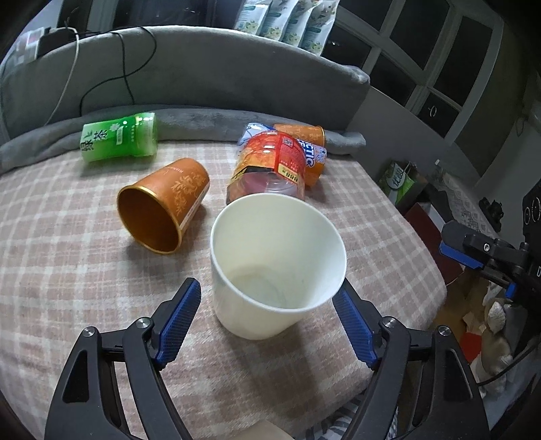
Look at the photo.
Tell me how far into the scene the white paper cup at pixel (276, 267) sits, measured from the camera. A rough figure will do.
6 in
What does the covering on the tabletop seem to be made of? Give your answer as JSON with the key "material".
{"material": "fabric"}
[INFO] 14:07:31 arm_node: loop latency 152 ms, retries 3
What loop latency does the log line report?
152 ms
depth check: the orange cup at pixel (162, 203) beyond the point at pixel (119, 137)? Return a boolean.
False
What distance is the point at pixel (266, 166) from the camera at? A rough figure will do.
7 in
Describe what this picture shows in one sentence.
A black gripper reaches around a white cup above a table with a checked cloth, where several colourful cans or cups lie near a grey couch.
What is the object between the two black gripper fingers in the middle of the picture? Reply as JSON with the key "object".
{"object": "white cup"}
